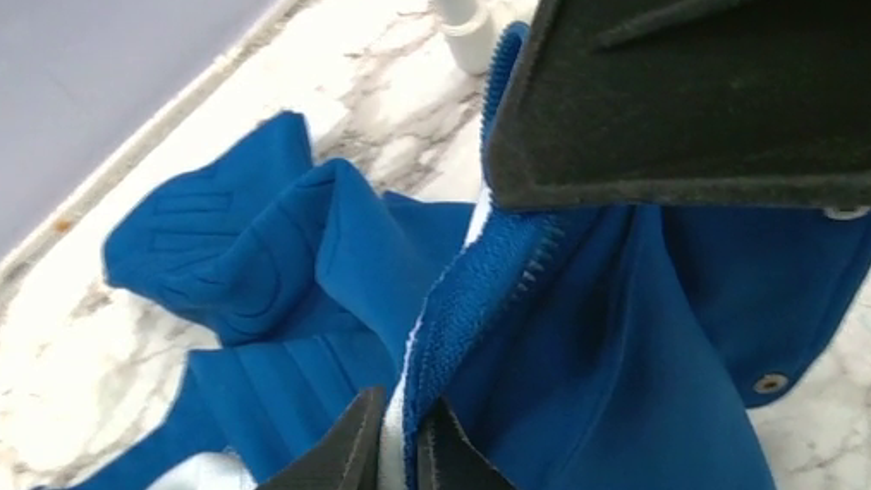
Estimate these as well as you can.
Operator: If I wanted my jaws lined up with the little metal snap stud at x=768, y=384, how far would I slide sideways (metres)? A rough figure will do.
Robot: 0.15 m right
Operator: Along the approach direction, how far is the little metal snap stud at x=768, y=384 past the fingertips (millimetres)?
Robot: 78 mm
